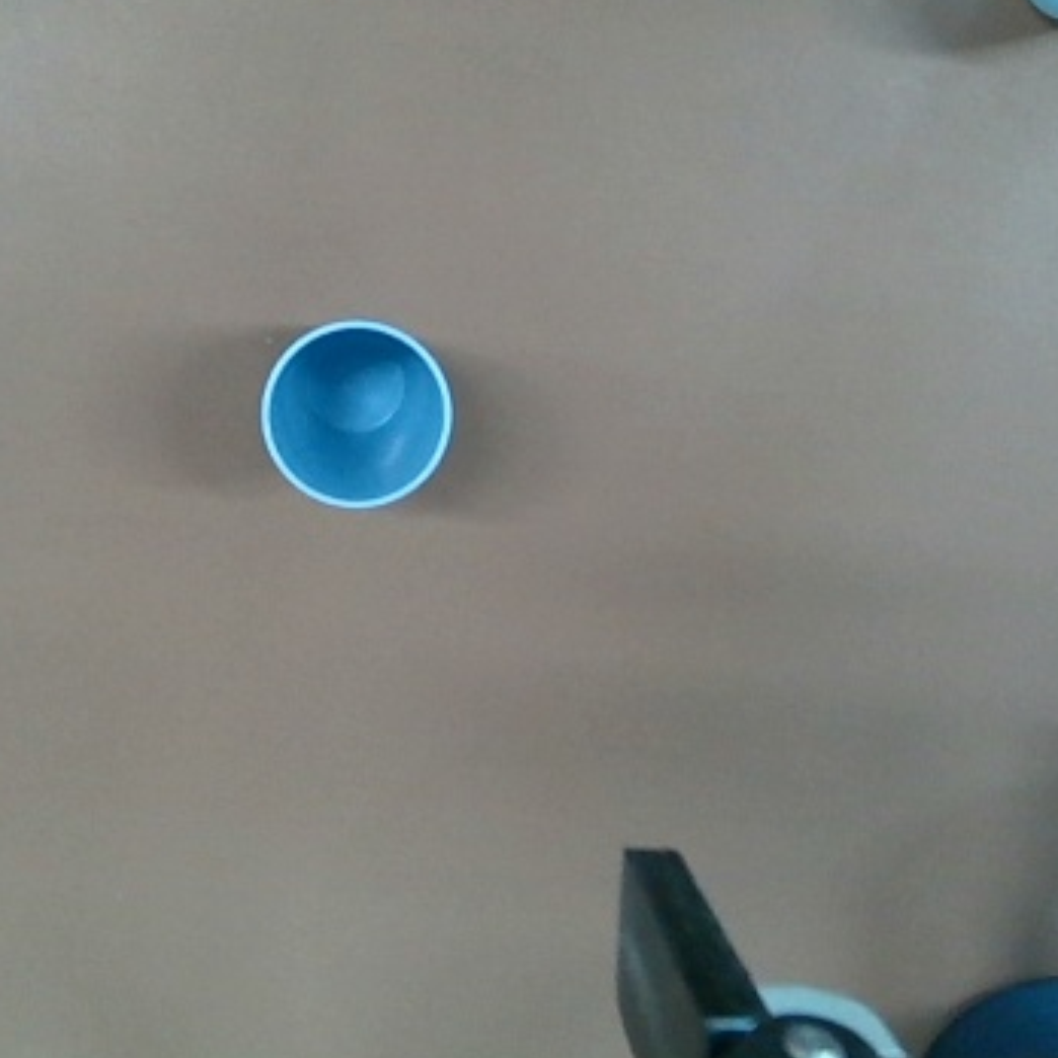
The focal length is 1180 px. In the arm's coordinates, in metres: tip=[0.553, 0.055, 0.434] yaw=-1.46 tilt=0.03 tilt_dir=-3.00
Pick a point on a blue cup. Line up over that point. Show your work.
Blue cup: pixel (360, 396)
Where the gripper would land: (330, 452)
Error right in the picture ≈ 0.014 m
Error up in the picture ≈ 0.022 m
Picture right, in the arm's axes = (cos(yaw), sin(yaw)) = (cos(-1.46), sin(-1.46)) = (0.111, -0.994)
Picture up, in the arm's axes = (-sin(yaw), cos(yaw)) = (0.994, 0.111)
Move = error right · picture right + error up · picture up = 0.014 · (0.111, -0.994) + 0.022 · (0.994, 0.111) = (0.023, -0.011) m
Goal = tip + move = (0.553, 0.055) + (0.023, -0.011) = (0.576, 0.044) m
Length of the move = √(0.023² + (-0.011)²) = 0.025 m
Already lined up (within 0.02 m)? 0.025 ≥ 0.02, so no
